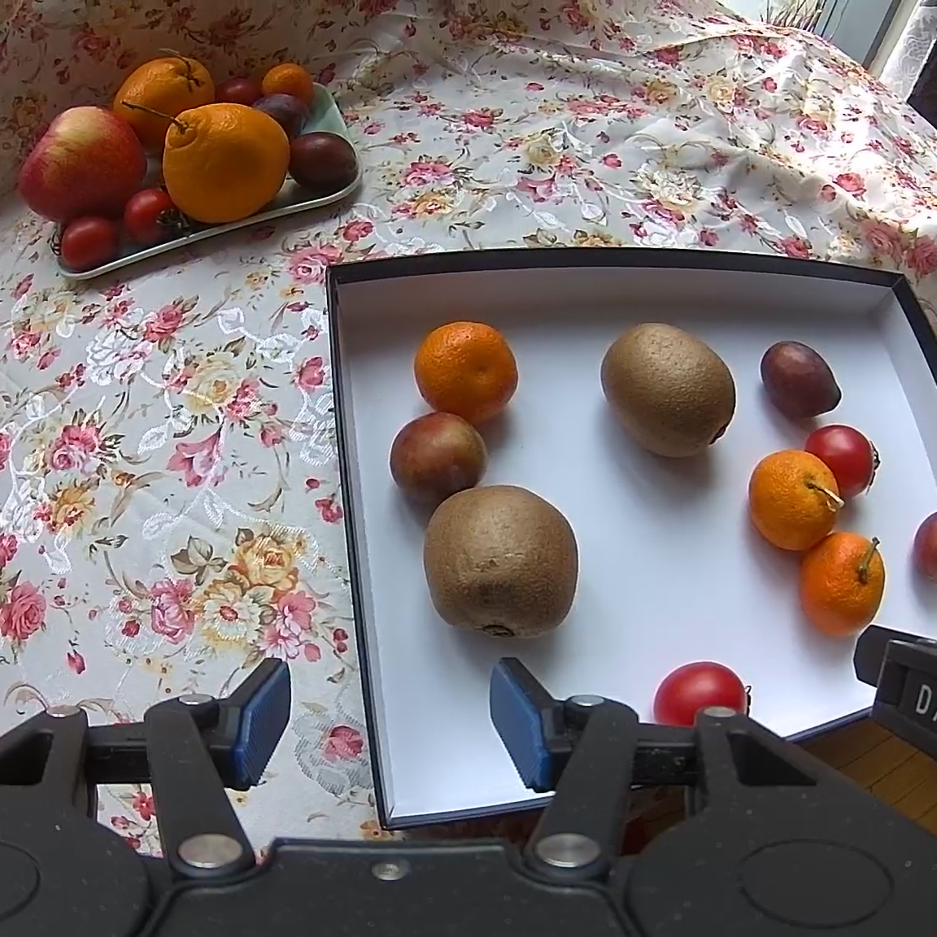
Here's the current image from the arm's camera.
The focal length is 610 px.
Which side of the image would the kiwi @ (497, 548) move toward on its way to the apple @ (85, 167), the left or the right?
Left
The floral cloth @ (13, 490) is fixed in place; which horizontal direction should the kiwi @ (497, 548) be shifted to reach it?
Left
For the apple @ (85, 167) to reach the kiwi @ (497, 548), which vertical direction in the image does it need to move?
Down
